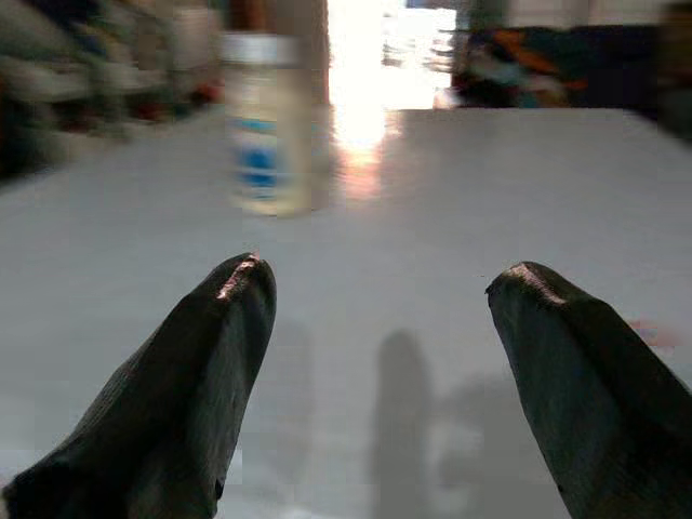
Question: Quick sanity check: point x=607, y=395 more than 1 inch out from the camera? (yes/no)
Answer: Yes

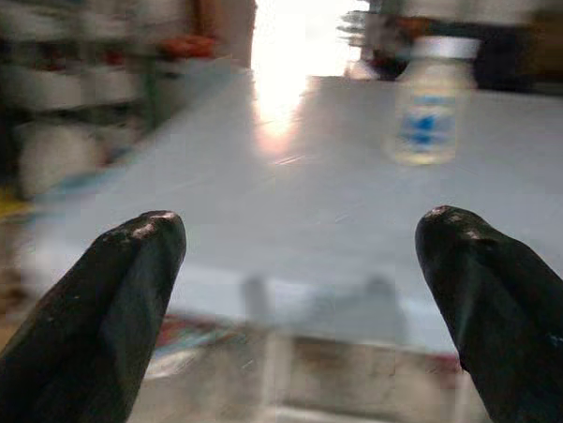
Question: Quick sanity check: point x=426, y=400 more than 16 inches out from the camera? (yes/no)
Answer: Yes

